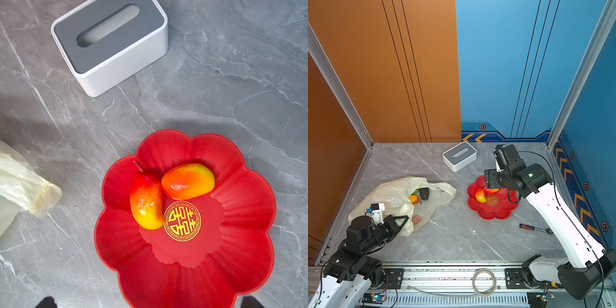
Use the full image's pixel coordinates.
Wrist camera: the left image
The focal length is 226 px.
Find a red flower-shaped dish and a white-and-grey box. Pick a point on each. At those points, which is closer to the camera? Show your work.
Red flower-shaped dish: pixel (186, 291), depth ≈ 32.1 cm
White-and-grey box: pixel (109, 36), depth ≈ 37.7 cm
Depths: 32.1 < 37.7
Answer: red flower-shaped dish
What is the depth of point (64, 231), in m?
0.383
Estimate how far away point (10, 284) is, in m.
0.376
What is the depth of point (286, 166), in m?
0.366
